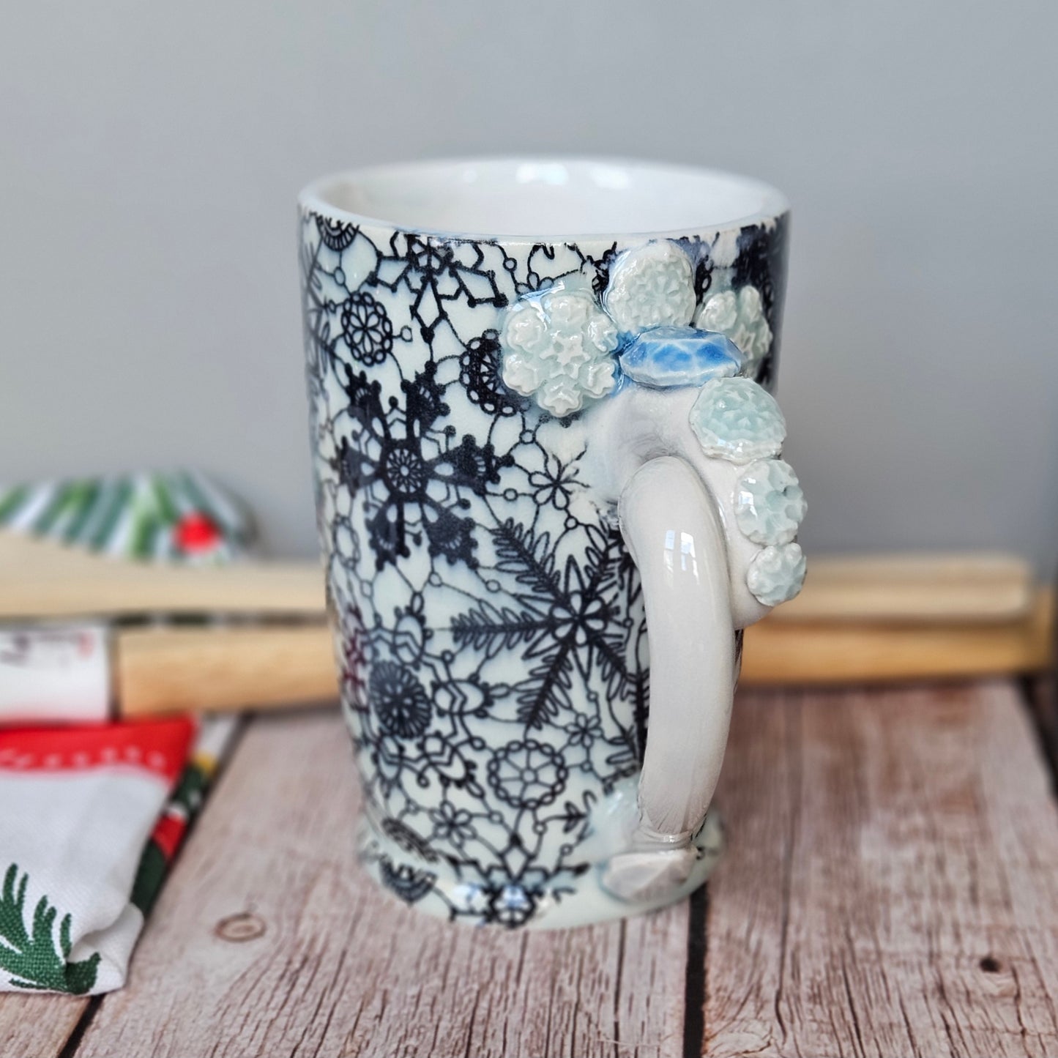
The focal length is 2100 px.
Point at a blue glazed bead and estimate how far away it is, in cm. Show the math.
Pixel: (679, 356)
Edge pixels: (620, 359), (741, 354)
Apparent size = √((741 - 620)² + (359 - 354)²) = 121 px
Actual size ≈ 2.0 cm
Depth = focal length × actual size / apparent size = 2100 × 2.0 / 121 = 34.7 cm
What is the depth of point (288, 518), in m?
0.508
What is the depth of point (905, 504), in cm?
50.6
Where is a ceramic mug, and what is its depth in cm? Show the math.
Pixel: (544, 514)
Edge pixels: (544, 922), (549, 159)
Apparent size = √((549 - 544)² + (922 - 159)²) = 763 px
Actual size ≈ 13.3 cm
Depth = focal length × actual size / apparent size = 2100 × 13.3 / 763 = 36.6 cm
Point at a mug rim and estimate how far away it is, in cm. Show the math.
Pixel: (539, 176)
Edge pixels: (302, 188), (785, 197)
Apparent size = √((785 - 302)² + (197 - 188)²) = 483 px
Actual size ≈ 9.4 cm
Depth = focal length × actual size / apparent size = 2100 × 9.4 / 483 = 40.9 cm
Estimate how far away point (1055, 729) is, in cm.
46.7
